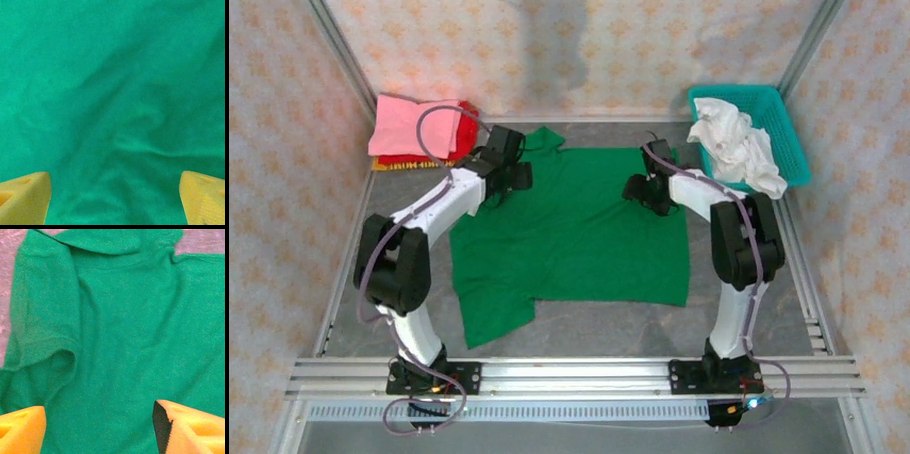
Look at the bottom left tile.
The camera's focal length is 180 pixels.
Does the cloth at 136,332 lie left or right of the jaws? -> Right.
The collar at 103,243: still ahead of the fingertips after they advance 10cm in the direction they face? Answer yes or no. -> Yes.
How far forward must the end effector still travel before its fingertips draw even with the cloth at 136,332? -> 14.2cm.
